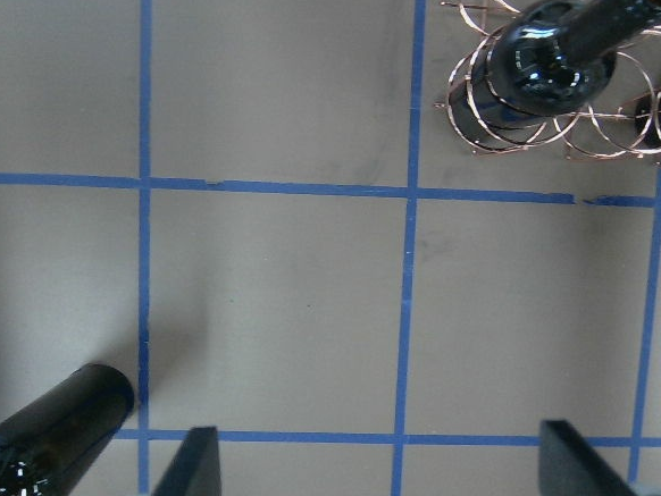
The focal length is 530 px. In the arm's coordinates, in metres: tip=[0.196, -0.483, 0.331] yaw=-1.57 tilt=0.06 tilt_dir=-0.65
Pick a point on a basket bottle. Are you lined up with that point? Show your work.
Basket bottle: at (551, 61)
Going straight down, the gripper lands at: (338, 287)
Gap right in the picture ≈ 0.120 m
Gap up in the picture ≈ 0.154 m
Picture right, in the arm's axes = (cos(yaw), sin(yaw)) = (cos(-1.57), sin(-1.57)) = (0.001, -1.000)
Picture up, in the arm's axes = (-sin(yaw), cos(yaw)) = (1.000, 0.001)
Move = gap right × picture right + gap up × picture up = 0.120 × (0.001, -1.000) + 0.154 × (1.000, 0.001) = (0.154, -0.120) m
New position = tip + move = (0.196, -0.483) + (0.154, -0.120) = (0.350, -0.603) m
Length of the move = √(0.154² + (-0.120)²) = 0.195 m
Lined up (within 0.02 m)? 0.195 ≥ 0.02, so no
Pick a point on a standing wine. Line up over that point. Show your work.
Standing wine: at (38, 452)
Going straight down, the gripper lands at: (338, 287)
Gap right in the picture ≈ -0.203 m
Gap up in the picture ≈ -0.084 m
Picture right, in the arm's axes = (cos(yaw), sin(yaw)) = (cos(-1.57), sin(-1.57)) = (0.001, -1.000)
Picture up, in the arm's axes = (-sin(yaw), cos(yaw)) = (1.000, 0.001)
Move = gap right × picture right + gap up × picture up = -0.203 × (0.001, -1.000) + (-0.084) × (1.000, 0.001) = (-0.084, 0.203) m
New position = tip + move = (0.196, -0.483) + (-0.084, 0.203) = (0.112, -0.280) m
Length of the move = √((-0.084)² + 0.203²) = 0.220 m
Lined up to begin with (within 0.02 m)? 0.220 ≥ 0.02, so no
